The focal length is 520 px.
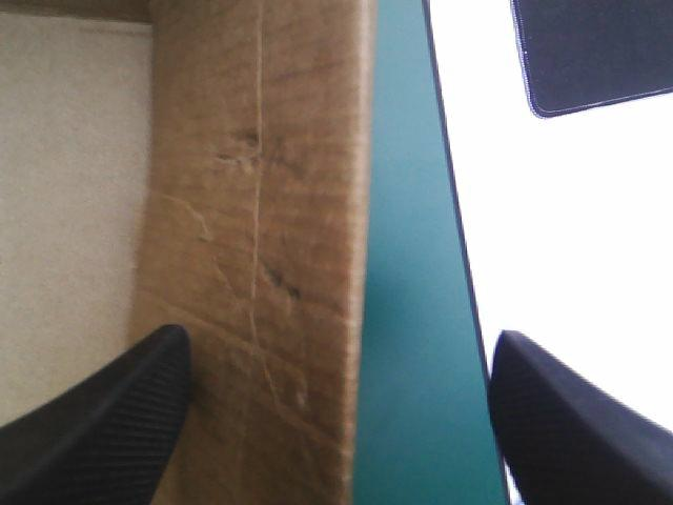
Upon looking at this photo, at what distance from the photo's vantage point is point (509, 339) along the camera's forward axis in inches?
4.36

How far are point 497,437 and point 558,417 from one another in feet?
0.082

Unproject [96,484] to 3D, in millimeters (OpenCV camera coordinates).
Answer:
(-32, 34, 70)

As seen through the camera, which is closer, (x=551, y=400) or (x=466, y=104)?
(x=551, y=400)

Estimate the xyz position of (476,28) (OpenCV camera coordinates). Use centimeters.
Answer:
(5.6, -7.9, 20.8)

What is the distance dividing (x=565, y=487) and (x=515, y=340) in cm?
3.5

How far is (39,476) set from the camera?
6.3cm

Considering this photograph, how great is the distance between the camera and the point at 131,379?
0.300 feet

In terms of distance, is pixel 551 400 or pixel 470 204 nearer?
pixel 551 400

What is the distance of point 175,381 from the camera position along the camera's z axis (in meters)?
0.102

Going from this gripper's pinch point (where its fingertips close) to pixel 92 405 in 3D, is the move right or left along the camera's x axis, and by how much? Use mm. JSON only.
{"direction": "left", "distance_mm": 40}

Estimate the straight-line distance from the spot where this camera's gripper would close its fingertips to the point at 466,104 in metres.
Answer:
0.128

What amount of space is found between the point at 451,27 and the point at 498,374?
14.9 centimetres

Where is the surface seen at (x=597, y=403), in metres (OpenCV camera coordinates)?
(0.044, 0.029, 0.087)

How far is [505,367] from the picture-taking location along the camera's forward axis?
0.340ft

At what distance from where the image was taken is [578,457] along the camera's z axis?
0.076 m

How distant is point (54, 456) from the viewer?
0.068m

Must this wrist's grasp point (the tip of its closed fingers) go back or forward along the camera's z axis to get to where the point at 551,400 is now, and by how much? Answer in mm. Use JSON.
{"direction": "back", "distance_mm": 34}

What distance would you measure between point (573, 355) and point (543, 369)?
0.132m

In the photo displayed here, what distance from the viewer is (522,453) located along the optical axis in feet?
0.311

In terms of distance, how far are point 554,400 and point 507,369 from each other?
15 millimetres

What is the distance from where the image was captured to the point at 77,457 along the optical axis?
0.229 ft

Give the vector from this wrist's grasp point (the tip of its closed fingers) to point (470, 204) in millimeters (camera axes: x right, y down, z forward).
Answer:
(53, -42, 86)

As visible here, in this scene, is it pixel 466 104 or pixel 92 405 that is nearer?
pixel 92 405
